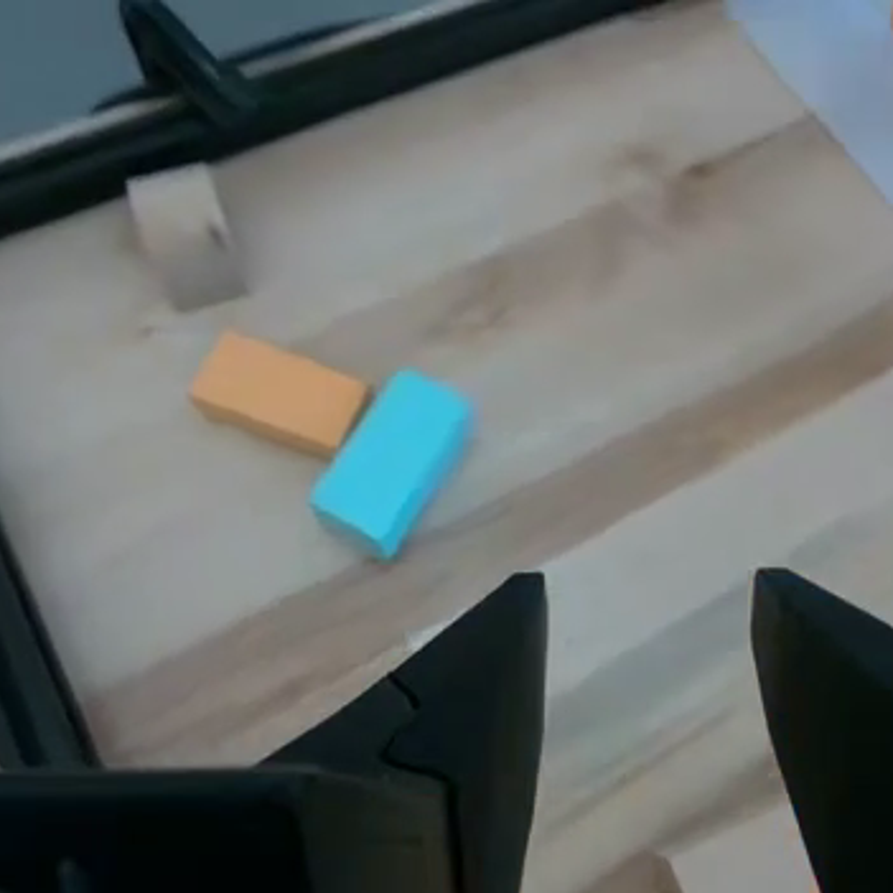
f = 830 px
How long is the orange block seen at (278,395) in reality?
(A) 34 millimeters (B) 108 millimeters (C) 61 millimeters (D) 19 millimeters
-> C
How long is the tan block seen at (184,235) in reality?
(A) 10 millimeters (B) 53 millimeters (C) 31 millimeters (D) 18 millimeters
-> B
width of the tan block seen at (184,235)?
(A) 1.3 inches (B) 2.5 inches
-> A
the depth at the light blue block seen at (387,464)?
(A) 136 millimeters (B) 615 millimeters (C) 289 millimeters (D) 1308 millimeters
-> C
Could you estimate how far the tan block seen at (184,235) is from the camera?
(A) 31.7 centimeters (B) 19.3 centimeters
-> A
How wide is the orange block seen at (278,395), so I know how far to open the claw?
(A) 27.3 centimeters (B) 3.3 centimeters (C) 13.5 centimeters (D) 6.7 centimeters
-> B
